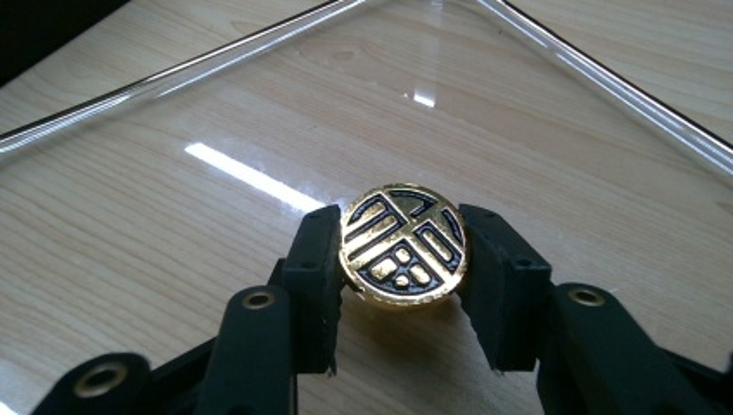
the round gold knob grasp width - 27 millimetres
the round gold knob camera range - 79 millimetres
